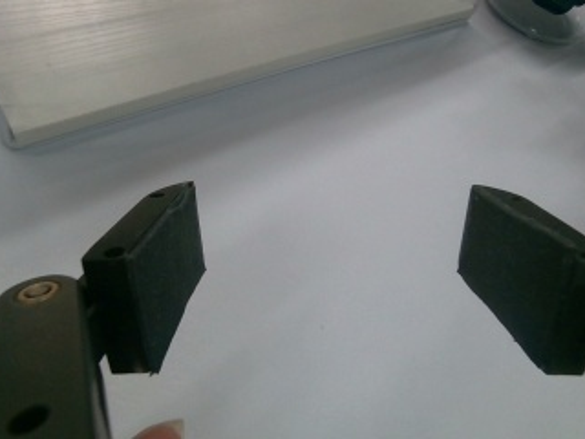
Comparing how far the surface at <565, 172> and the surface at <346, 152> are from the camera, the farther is the surface at <565, 172>.
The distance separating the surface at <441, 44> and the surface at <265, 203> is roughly 0.249 m.
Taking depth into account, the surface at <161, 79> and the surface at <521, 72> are 0.324 m apart.
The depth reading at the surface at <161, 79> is 0.232 m.
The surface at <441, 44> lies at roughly 0.354 m from the camera.
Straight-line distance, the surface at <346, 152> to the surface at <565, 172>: 0.184 m.
